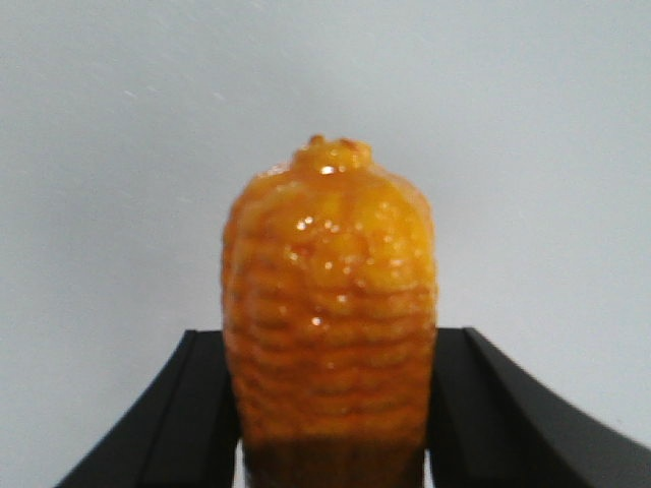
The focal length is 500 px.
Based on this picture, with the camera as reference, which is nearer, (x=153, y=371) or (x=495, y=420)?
(x=495, y=420)

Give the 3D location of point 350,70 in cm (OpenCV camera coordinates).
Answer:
(1.1, -6.1, 19.0)

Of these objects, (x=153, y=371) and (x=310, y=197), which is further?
(x=153, y=371)

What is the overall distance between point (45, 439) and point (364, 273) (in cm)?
16.8

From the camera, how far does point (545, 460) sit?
73mm

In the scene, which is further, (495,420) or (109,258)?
(109,258)

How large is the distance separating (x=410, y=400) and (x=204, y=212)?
0.121m

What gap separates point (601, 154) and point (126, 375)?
0.202 metres

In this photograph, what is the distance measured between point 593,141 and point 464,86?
0.056 meters

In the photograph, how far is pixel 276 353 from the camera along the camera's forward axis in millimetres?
87

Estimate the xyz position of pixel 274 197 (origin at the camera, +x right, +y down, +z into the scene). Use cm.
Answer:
(-0.9, -0.6, 8.9)

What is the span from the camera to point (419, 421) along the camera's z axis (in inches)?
3.69

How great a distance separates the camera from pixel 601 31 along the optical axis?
0.641ft

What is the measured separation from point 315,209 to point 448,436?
45 mm

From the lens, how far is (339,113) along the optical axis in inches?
7.50

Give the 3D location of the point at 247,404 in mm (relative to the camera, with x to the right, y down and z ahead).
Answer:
(-14, 32, 94)

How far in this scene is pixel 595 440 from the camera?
0.073m

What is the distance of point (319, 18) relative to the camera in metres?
0.187

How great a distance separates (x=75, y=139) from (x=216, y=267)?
6.9 centimetres

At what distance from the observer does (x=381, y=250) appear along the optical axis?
0.085 meters

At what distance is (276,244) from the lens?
0.278 ft
